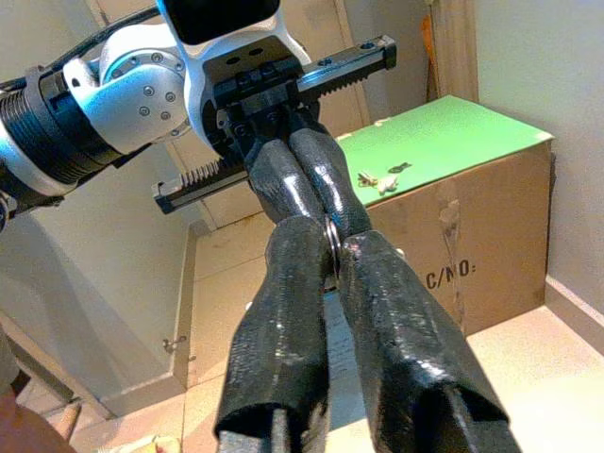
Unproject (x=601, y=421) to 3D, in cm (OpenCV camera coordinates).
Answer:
(59.9, 39.5, 75.8)

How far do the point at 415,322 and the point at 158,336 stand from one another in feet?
3.753

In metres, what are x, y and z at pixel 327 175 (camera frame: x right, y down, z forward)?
(0.008, -0.015, 0.122)

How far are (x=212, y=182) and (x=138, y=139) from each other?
0.288ft

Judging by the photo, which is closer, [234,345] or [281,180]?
[234,345]

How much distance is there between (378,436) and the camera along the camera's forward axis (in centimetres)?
6.3

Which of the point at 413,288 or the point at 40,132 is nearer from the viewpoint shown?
the point at 413,288

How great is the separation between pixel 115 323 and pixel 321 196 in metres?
0.988

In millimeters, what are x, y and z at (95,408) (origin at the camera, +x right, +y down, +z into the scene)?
(-565, 513, 1051)

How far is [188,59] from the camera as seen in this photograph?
0.160 metres

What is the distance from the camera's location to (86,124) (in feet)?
0.700

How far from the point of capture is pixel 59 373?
3.173ft

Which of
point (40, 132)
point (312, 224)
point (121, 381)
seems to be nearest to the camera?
point (312, 224)

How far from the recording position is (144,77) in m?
0.203

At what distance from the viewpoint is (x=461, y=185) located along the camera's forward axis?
76.1cm

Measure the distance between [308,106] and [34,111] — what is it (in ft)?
0.518

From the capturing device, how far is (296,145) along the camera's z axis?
0.135 metres

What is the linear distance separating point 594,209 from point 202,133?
0.862 meters

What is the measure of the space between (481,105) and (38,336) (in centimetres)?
122.8

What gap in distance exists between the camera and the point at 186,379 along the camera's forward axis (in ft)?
3.684

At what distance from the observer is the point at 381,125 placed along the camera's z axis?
104.6 centimetres

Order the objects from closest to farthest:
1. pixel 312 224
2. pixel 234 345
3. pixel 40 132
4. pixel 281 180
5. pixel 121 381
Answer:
pixel 234 345 → pixel 312 224 → pixel 281 180 → pixel 40 132 → pixel 121 381

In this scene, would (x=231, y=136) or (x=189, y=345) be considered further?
(x=189, y=345)
